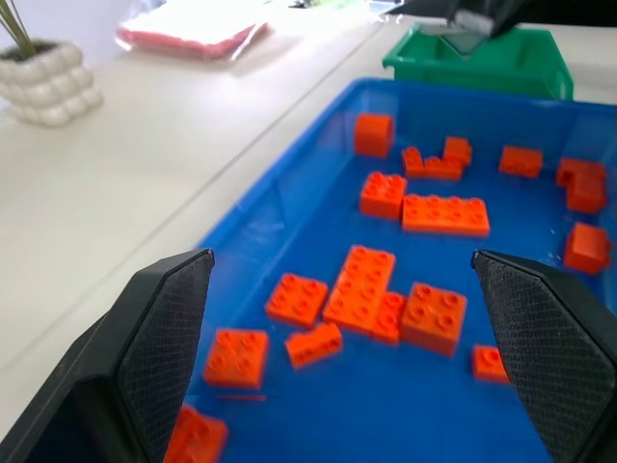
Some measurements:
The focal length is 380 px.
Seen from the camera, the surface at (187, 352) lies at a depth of 0.080 metres.
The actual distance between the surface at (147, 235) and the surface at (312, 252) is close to 0.137 metres.
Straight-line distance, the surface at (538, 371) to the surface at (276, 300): 0.172 metres.
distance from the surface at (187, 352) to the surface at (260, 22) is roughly 0.684 metres
